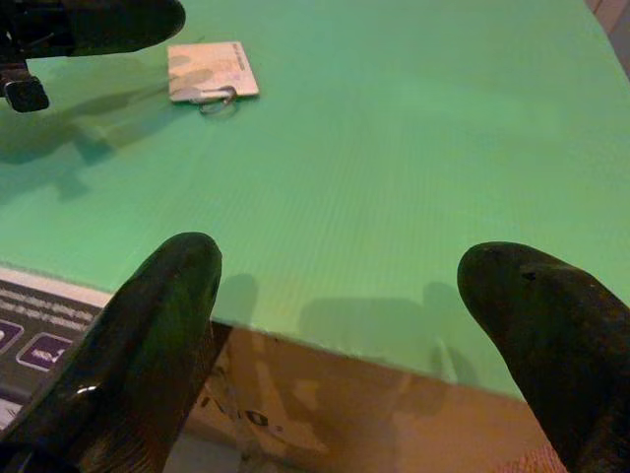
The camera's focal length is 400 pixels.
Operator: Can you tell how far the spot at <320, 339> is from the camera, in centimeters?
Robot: Close to 15 centimeters.
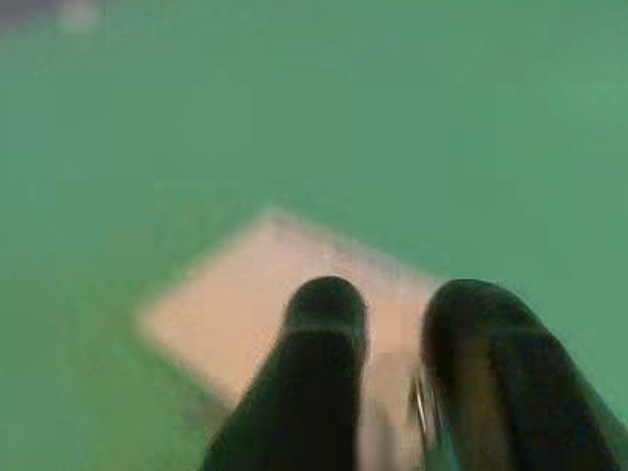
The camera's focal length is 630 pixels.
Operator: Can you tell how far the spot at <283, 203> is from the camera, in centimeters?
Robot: Close to 21 centimeters.
